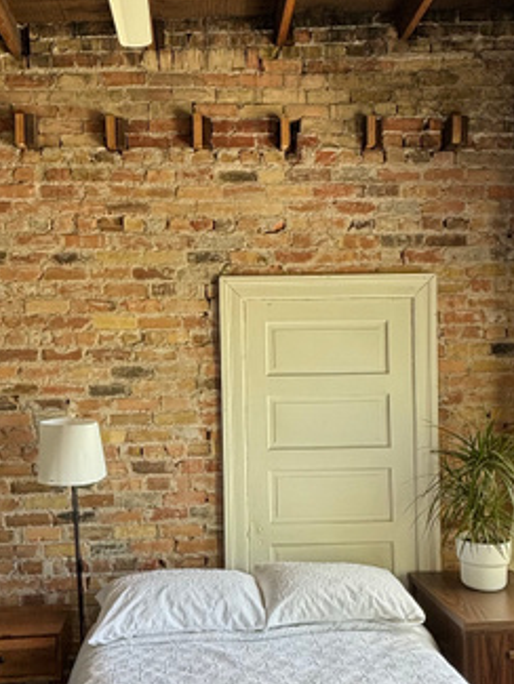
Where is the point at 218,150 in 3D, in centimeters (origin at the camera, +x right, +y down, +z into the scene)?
(-20, -89, 325)

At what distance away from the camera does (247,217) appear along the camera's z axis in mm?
3244

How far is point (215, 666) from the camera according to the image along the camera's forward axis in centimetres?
228

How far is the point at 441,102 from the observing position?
337 cm

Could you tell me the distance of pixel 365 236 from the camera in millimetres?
3296

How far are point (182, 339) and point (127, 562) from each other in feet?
3.55

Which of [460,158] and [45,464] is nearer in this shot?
[45,464]

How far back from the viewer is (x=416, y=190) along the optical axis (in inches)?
131

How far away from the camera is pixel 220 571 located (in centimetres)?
280

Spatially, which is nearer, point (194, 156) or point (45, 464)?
point (45, 464)

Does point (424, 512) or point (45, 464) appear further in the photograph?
point (424, 512)

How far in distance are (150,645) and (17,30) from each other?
279 cm

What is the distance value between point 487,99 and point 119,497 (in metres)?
2.58

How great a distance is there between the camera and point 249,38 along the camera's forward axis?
329 cm

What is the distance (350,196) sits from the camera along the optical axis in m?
3.30

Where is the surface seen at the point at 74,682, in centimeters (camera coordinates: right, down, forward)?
(-65, 122, 228)

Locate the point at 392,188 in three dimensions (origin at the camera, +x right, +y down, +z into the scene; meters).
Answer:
(0.63, -0.71, 3.32)

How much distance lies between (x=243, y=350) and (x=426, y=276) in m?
0.93

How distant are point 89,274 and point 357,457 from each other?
153 centimetres

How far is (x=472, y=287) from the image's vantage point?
3.33 metres

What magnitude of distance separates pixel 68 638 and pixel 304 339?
1.71 m
